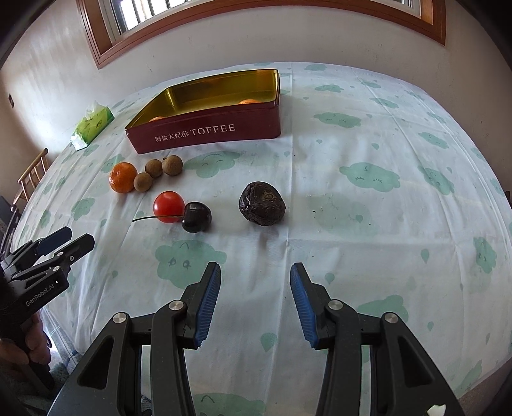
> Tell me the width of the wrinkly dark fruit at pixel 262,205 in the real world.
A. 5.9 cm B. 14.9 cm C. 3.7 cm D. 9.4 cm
C
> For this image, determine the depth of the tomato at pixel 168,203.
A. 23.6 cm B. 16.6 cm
B
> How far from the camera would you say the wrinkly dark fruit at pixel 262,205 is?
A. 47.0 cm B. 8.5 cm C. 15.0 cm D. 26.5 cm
C
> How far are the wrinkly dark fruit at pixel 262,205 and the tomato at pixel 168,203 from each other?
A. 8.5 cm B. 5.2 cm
A
